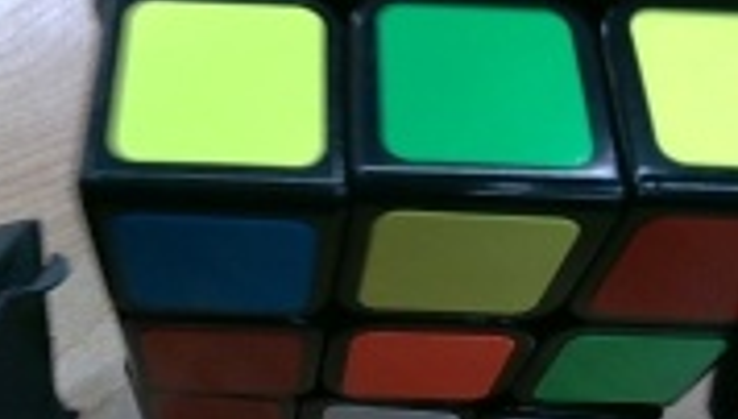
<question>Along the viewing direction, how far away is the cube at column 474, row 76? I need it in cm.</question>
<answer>Roughly 6.3 centimetres from the viewpoint.</answer>
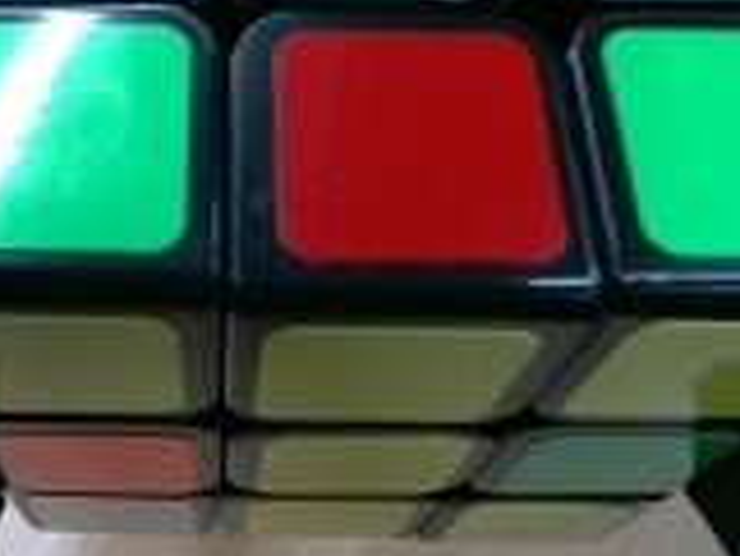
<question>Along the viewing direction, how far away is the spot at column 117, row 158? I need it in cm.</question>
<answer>Roughly 6.1 centimetres from the viewpoint.</answer>
